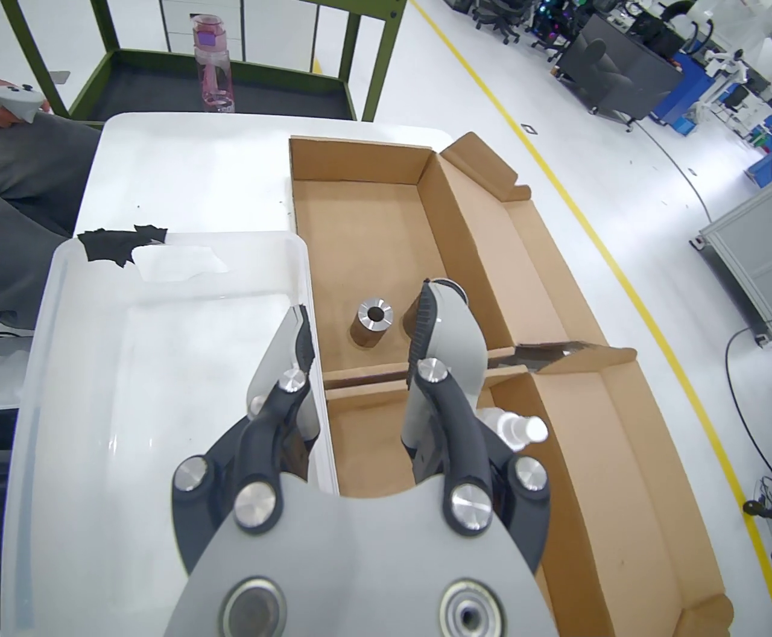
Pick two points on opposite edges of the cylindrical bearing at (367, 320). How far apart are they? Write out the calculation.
Actual span ≈ 3.5 cm
Opposite edges: (357, 312), (384, 332)
Apparent span = √((384 − 357)² + (332 − 312)²) = 34 px
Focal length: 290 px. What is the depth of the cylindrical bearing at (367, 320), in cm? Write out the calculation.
Depth = focal length × actual span ÷ apparent span = 290 × 3.5 ÷ 34 = 29.9 cm
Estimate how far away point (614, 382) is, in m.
0.403
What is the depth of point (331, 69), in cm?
183.7
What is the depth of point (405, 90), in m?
1.878
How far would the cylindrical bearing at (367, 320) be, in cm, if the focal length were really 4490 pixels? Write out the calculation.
Depth = focal length × actual span ÷ apparent span = 4490 × 3.5 ÷ 34 = 462.2 cm
